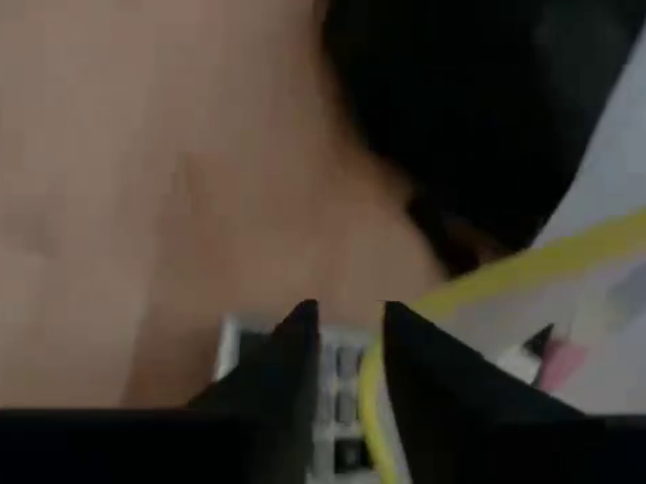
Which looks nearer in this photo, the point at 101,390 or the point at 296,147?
the point at 101,390

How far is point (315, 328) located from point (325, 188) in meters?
0.196

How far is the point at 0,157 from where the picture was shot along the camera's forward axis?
184 millimetres

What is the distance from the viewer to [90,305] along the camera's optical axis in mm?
189

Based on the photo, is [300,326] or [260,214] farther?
[260,214]

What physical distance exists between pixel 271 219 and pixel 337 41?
0.131 m

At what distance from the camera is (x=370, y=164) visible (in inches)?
11.97

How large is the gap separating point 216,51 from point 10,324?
0.183m

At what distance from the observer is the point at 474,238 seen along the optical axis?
13.21 inches

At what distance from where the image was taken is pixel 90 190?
20.2 cm

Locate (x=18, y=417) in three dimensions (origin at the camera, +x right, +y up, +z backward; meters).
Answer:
(-0.025, -0.014, -0.035)

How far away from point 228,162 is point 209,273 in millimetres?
66

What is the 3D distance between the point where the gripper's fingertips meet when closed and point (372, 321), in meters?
0.166

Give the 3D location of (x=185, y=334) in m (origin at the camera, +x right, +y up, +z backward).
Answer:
(-0.066, -0.044, -0.207)

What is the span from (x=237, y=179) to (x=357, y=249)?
8.7cm

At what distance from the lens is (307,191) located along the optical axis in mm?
270

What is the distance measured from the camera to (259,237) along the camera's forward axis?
9.58 inches

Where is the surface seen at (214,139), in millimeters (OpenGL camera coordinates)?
(-61, 58, -244)

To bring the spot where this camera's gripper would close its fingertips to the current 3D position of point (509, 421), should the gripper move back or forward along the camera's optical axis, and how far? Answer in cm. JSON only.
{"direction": "back", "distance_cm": 5.5}

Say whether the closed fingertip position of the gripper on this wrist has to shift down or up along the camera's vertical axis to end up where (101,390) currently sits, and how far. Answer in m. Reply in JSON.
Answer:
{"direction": "down", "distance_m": 0.045}

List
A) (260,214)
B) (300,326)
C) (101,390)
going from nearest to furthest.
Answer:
1. (300,326)
2. (101,390)
3. (260,214)

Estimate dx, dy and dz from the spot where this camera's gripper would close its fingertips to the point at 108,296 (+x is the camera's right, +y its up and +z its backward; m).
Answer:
(-0.103, -0.006, -0.084)

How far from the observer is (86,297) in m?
0.189

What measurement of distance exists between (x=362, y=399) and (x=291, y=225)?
0.346 ft

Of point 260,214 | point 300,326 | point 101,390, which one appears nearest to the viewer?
point 300,326

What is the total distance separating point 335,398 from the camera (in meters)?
0.232
